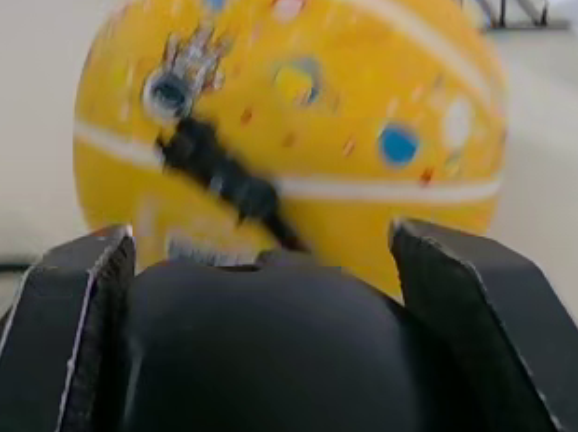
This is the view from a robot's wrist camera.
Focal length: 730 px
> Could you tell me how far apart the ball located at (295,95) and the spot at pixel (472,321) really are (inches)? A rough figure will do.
It's about 7 inches.
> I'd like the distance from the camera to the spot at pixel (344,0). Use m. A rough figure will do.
I'd estimate 0.25 meters.
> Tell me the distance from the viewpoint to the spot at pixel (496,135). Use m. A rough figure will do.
Around 0.28 meters.
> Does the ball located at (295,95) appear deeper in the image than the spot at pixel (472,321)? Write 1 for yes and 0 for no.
1
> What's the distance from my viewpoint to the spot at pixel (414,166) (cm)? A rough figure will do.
25 centimeters.
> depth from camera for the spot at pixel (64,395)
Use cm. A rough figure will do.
6 centimeters from the camera.
